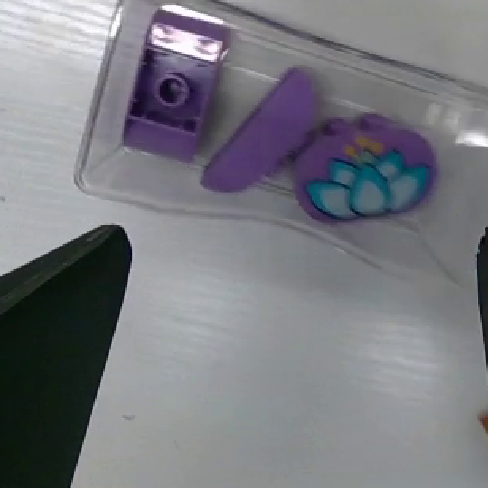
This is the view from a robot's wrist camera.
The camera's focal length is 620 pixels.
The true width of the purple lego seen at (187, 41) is 0.032 metres.
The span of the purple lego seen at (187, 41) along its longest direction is 0.061 metres.
